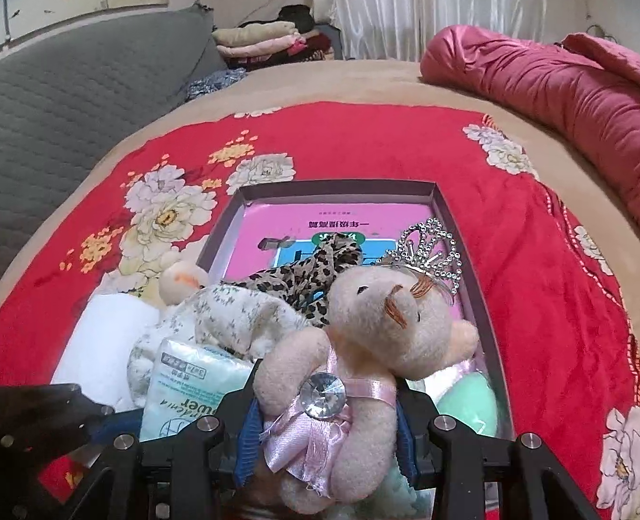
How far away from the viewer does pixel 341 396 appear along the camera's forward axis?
8.8cm

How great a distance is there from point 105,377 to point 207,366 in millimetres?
88

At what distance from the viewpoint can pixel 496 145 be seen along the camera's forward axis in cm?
43.0

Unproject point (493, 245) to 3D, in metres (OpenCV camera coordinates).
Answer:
(0.175, -0.018, 0.261)

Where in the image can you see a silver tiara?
(434,249)

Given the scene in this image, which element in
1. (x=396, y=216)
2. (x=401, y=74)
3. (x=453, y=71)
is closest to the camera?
(x=396, y=216)

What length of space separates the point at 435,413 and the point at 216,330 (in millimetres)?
107

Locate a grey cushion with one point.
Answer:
[48,116]

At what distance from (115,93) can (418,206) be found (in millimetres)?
1154

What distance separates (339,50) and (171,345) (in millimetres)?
2753

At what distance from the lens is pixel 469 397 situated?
13.5cm

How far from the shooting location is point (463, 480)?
49 mm

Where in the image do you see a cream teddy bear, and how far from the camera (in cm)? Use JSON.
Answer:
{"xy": [382, 316], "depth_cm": 8.4}

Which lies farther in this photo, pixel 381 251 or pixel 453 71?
pixel 453 71

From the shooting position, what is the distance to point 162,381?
0.364 ft

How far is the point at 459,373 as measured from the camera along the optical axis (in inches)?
6.50

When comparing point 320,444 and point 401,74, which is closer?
point 320,444

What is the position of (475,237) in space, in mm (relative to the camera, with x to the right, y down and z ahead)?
(160, -26, 275)

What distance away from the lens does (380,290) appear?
8.9cm

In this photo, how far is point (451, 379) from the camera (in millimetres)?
160
